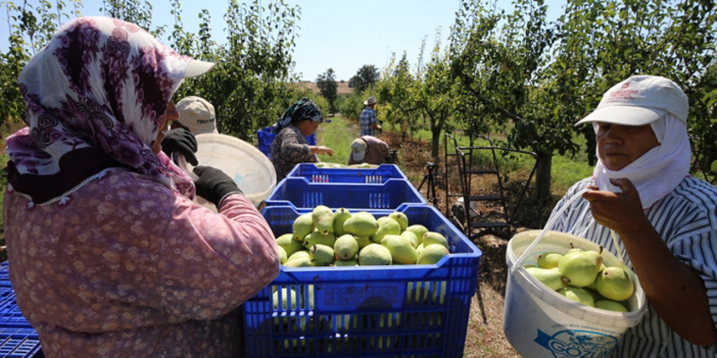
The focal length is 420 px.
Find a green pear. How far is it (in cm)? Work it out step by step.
Position in the image: (581, 267)
Edges: (560, 274), (601, 258)
Span in pixels = sqrt((601 - 560)^2 + (274 - 258)^2) = 44 px
Actual span ≈ 8.2 cm
Depth = focal length * actual span / span in pixels = 420 * 8.2 / 44 = 78.3 cm
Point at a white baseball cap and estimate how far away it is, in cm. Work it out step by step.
Position in the image: (639, 102)
Edges: (575, 124), (685, 95)
Span in pixels = sqrt((685 - 575)^2 + (124 - 95)^2) = 114 px
Actual span ≈ 23.7 cm
Depth = focal length * actual span / span in pixels = 420 * 23.7 / 114 = 87.3 cm
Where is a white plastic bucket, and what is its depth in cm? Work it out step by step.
Position in the image: (238, 164)
Edges: (198, 135), (273, 189)
Span in pixels = sqrt((273 - 198)^2 + (189 - 135)^2) = 92 px
Actual span ≈ 27.8 cm
Depth = focal length * actual span / span in pixels = 420 * 27.8 / 92 = 126.9 cm
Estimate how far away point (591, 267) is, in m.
0.79
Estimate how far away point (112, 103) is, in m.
0.66
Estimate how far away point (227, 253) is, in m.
0.65
